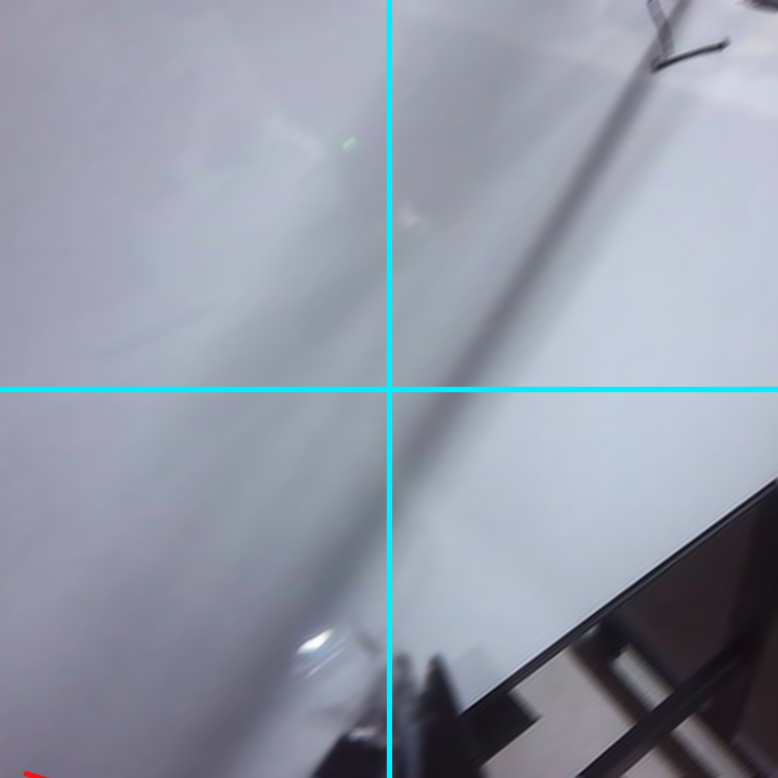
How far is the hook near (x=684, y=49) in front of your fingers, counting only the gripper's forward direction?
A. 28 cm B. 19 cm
A. 28 cm
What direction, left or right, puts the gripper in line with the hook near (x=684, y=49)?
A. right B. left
A. right
